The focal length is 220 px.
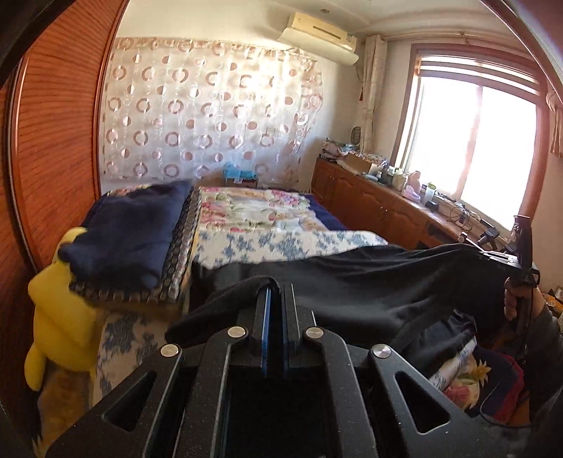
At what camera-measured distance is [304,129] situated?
203.1 centimetres

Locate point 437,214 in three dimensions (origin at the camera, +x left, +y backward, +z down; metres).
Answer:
(-1.206, -1.307, -0.176)

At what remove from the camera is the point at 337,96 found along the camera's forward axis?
1.954 meters

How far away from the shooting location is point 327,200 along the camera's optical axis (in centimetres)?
218.4

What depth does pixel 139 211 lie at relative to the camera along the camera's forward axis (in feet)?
0.900

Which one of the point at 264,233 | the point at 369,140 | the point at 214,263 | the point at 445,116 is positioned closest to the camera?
the point at 214,263

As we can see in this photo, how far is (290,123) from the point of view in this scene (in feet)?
6.412

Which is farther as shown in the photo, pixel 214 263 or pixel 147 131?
pixel 147 131

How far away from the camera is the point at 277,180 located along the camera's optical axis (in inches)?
87.48

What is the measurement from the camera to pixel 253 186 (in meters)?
1.899

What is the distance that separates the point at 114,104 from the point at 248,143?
137.7 cm

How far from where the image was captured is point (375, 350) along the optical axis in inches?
2.51

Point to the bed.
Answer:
(282, 240)

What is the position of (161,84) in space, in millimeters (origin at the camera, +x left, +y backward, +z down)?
(997, -1337, -1315)

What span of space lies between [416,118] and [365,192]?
947 mm

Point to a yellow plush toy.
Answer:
(60,310)

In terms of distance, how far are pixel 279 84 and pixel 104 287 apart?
7.094 ft

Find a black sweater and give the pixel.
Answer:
[369,285]

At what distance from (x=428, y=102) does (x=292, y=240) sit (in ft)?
6.795
